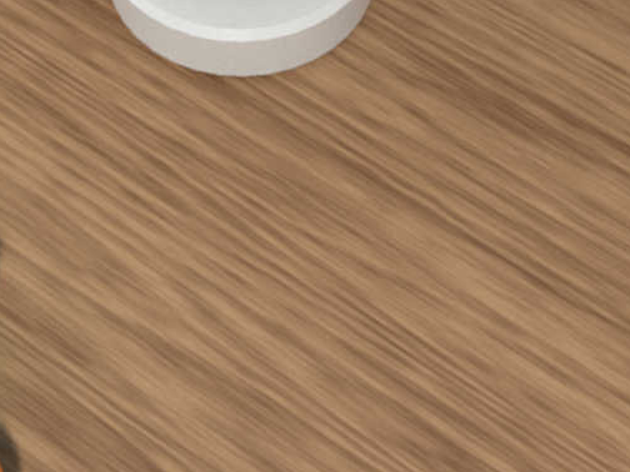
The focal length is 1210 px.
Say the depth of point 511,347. I'd estimate 53.2cm.
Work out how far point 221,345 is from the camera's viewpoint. Roughly 52.9cm.
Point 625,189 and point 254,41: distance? Roughly 18.9cm.
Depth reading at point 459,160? It's about 57.9cm away.
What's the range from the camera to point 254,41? 57.3cm, roughly.
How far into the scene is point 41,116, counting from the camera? 58.5cm from the camera.
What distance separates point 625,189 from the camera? The camera is 57.3cm from point 625,189.
